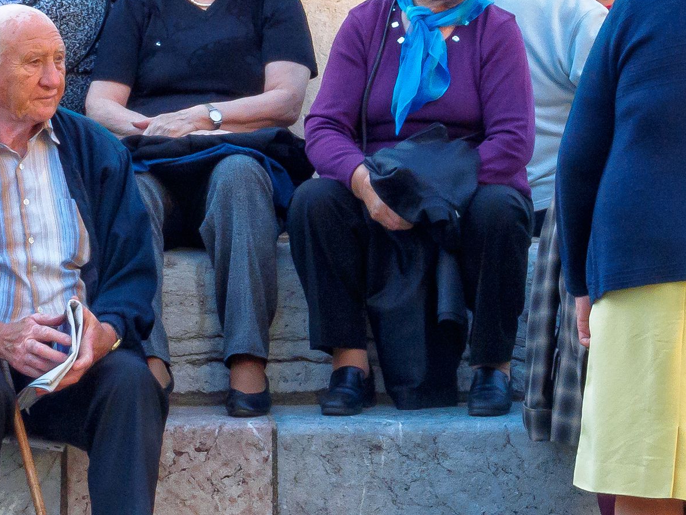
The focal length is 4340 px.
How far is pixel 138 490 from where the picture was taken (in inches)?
348

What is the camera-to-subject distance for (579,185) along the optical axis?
836cm

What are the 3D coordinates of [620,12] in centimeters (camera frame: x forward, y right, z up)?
(821, 53, 46)

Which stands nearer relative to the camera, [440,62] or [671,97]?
[671,97]

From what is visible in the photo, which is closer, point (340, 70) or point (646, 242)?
point (646, 242)

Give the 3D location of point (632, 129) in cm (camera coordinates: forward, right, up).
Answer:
(807, 54, 24)

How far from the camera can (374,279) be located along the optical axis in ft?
33.1

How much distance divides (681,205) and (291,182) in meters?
2.83

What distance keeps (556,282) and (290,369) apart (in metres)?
1.26

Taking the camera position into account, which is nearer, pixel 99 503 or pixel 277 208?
pixel 99 503

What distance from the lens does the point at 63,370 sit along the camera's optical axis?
8.82 metres

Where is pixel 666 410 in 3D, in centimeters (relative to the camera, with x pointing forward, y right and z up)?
(805, 60, -28)

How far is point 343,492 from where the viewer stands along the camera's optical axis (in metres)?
9.71

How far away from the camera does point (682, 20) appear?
8006mm

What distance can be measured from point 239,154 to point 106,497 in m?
1.62

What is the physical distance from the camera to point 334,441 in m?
9.70

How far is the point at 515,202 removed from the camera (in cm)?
988

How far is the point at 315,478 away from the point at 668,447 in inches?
71.0

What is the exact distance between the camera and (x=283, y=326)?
10.4 meters

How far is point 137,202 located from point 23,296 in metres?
0.35

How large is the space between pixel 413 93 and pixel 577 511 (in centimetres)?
115
